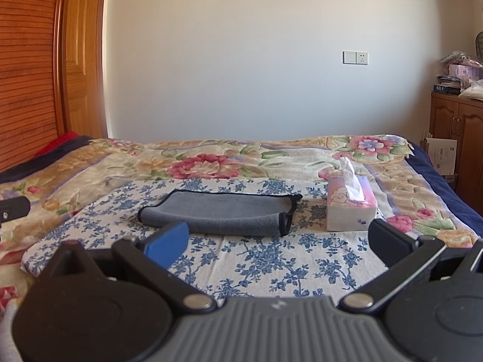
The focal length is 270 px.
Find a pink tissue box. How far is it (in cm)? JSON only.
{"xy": [346, 215], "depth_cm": 46.2}
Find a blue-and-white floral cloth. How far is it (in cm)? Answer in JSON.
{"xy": [309, 262], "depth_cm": 38.9}
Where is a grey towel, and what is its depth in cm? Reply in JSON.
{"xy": [199, 208], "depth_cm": 54.4}
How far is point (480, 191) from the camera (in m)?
1.128
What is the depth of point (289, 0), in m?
1.603
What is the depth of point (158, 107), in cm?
187.8
